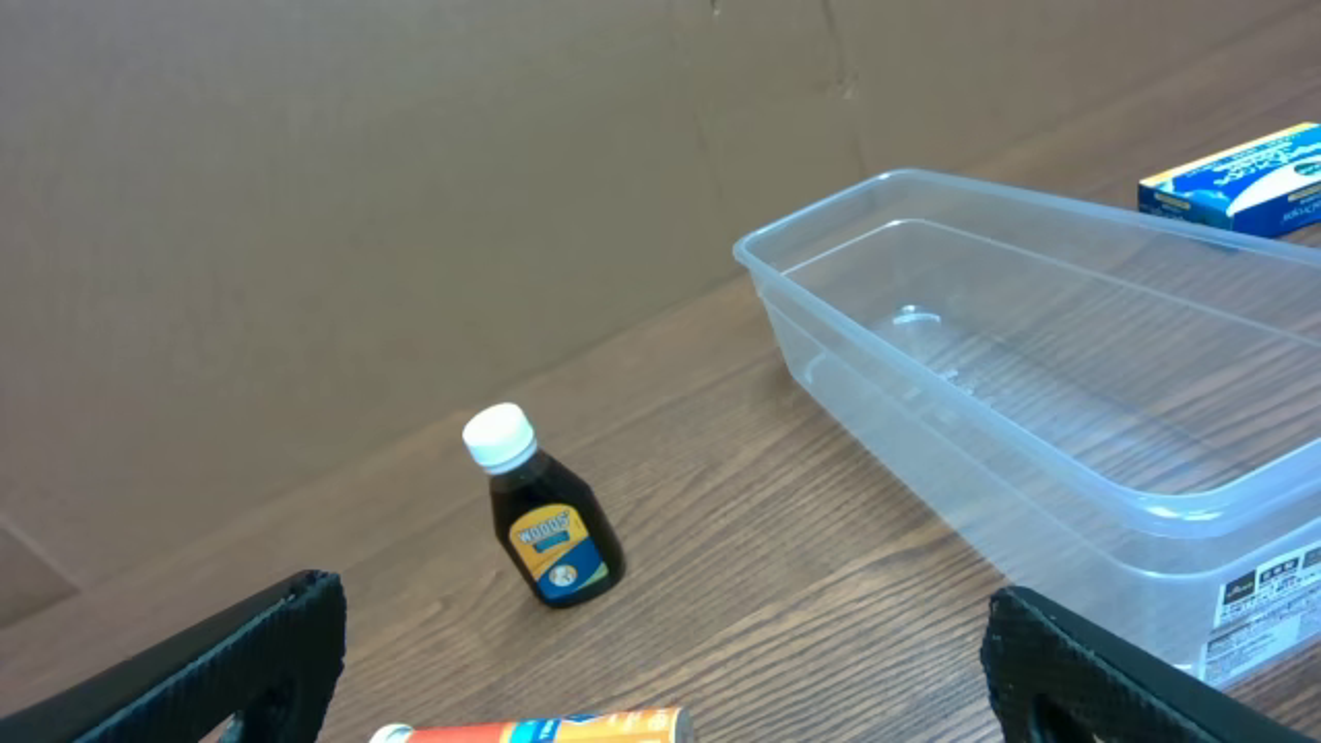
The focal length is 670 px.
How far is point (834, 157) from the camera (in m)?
0.626
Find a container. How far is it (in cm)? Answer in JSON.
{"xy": [1057, 347], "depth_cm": 36.8}
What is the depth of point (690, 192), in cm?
59.9
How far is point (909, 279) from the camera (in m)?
0.466
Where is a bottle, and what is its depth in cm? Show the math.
Position in the image: (558, 537)
Opposite edges: (496, 527), (581, 480)
Span in the image = sqrt((581 - 496)^2 + (527 - 480)^2) = 97 px
Real span ≈ 4.7 cm
Distance from the camera = focal length * real span / span in the image = 670 * 4.7 / 97 = 32.5 cm
